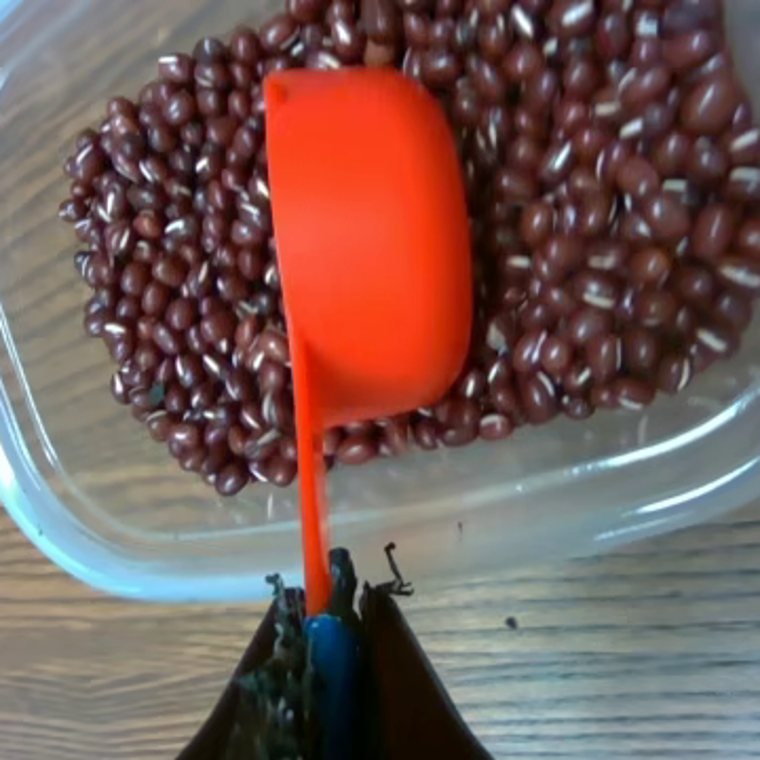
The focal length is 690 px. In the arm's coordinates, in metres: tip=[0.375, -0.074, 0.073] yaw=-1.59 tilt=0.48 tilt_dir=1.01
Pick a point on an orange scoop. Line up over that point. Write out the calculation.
Orange scoop: at (364, 159)
Where the gripper would land: (493, 460)
Offset right in the picture ≈ -0.008 m
Offset up in the picture ≈ 0.065 m
Picture right, in the arm's axes = (cos(yaw), sin(yaw)) = (cos(-1.59), sin(-1.59)) = (-0.019, -1.000)
Picture up, in the arm's axes = (-sin(yaw), cos(yaw)) = (1.000, -0.019)
Move = offset right × picture right + offset up × picture up = -0.008 × (-0.019, -1.000) + 0.065 × (1.000, -0.019) = (0.065, 0.007) m
New position = tip + move = (0.375, -0.074) + (0.065, 0.007) = (0.440, -0.067) m
Distance to move = √(0.065² + 0.007²) = 0.065 m
Lined up before moving (within 0.02 m)? 0.065 ≥ 0.02, so no
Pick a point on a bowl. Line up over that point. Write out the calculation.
Bowl: at (583, 486)
Where the gripper would land: (493, 460)
Offset right in the picture ≈ 0.021 m
Offset up in the picture ≈ -0.004 m
Picture right, in the arm's axes = (cos(yaw), sin(yaw)) = (cos(-1.59), sin(-1.59)) = (-0.019, -1.000)
Picture up, in the arm's axes = (-sin(yaw), cos(yaw)) = (1.000, -0.019)
Move = offset right × picture right + offset up × picture up = 0.021 × (-0.019, -1.000) + (-0.004) × (1.000, -0.019) = (-0.004, -0.021) m
New position = tip + move = (0.375, -0.074) + (-0.004, -0.021) = (0.371, -0.095) m
Distance to move = √((-0.004)² + (-0.021)²) = 0.021 m
Lined up before moving (within 0.02 m)? 0.021 ≥ 0.02, so no
